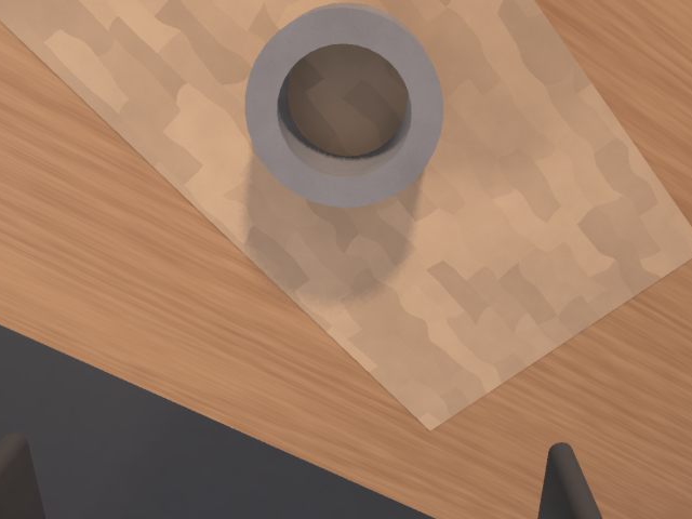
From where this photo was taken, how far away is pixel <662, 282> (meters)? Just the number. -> 0.446
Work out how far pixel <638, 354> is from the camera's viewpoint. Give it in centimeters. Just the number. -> 47.3
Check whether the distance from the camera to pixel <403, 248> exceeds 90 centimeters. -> nope
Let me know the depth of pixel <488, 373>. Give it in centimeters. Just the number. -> 48.4
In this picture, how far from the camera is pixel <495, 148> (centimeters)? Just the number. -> 40.9
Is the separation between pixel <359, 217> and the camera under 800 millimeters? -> yep
